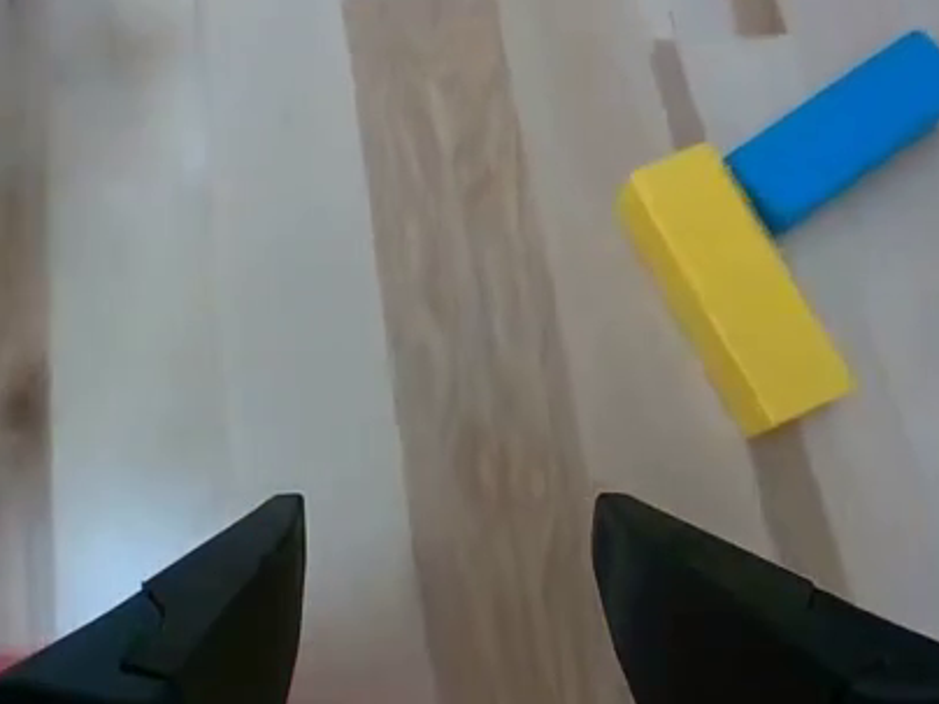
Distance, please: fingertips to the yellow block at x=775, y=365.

11.9 centimeters

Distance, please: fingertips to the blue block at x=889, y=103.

19.0 centimeters

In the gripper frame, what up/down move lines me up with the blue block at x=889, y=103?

up: 6.3 centimeters

